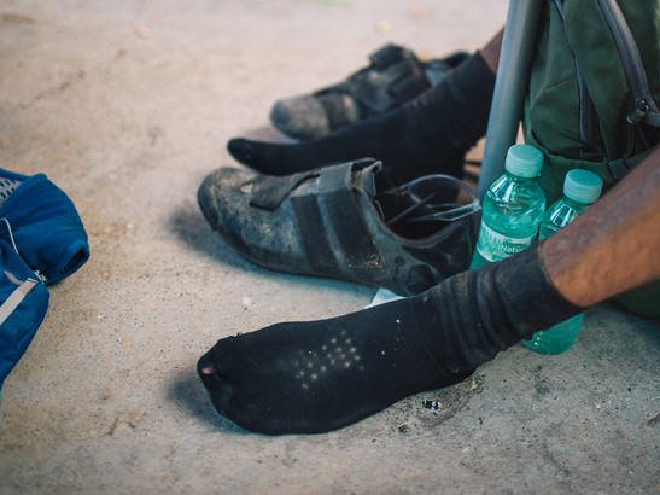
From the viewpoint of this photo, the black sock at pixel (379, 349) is 25.5 inches away.
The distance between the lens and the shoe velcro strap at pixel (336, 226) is 29.1 inches.
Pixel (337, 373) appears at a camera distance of 25.3 inches.
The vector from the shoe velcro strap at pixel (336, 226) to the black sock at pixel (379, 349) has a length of 5.8 inches.
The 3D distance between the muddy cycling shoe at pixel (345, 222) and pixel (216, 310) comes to 6.8 inches.
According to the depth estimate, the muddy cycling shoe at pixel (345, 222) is 28.9 inches from the camera.
